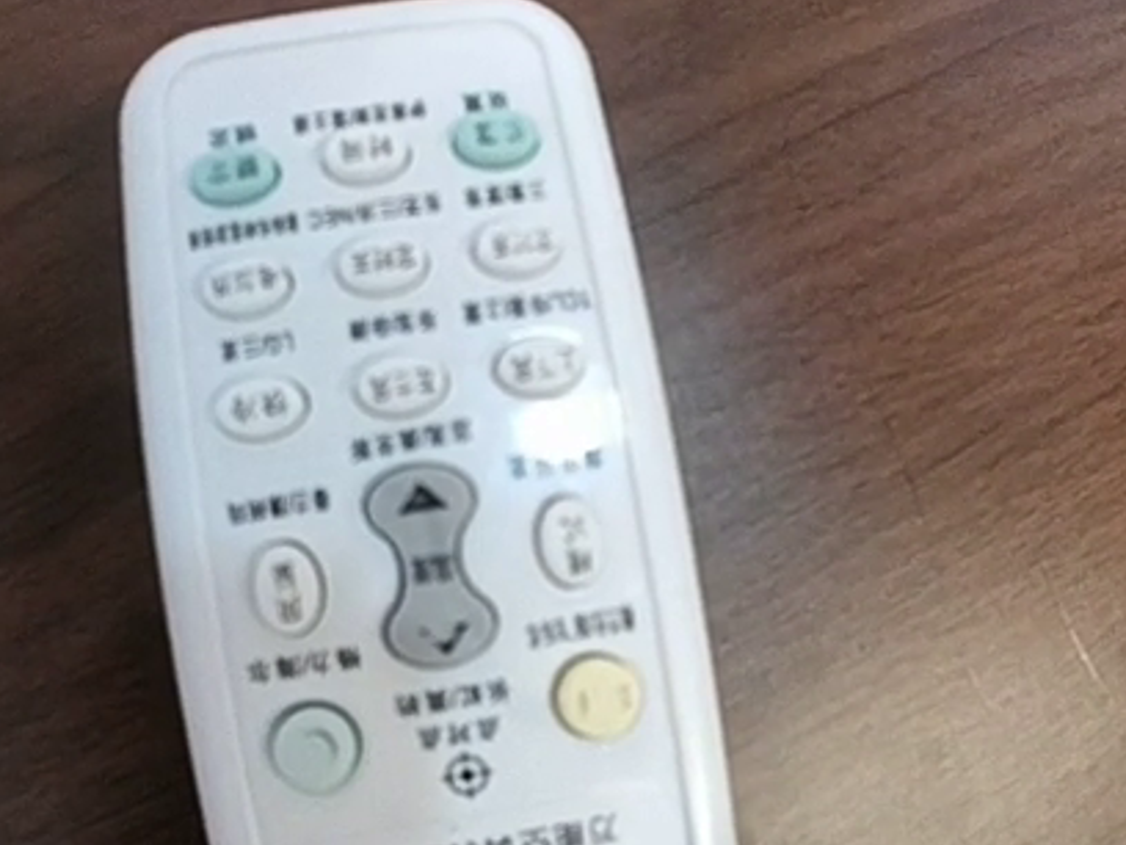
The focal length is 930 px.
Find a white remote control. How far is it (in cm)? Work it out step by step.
Pixel: (434, 572)
Endpoints: (175, 651), (690, 566)
Size in the image = √((690 − 175)² + (651 − 566)²) = 522 px
Actual size ≈ 4.7 cm
Depth = focal length × actual size / size in the image = 930 × 4.7 / 522 = 8.4 cm
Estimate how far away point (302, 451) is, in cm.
8.0
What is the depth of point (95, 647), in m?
0.098
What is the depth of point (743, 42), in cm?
11.1
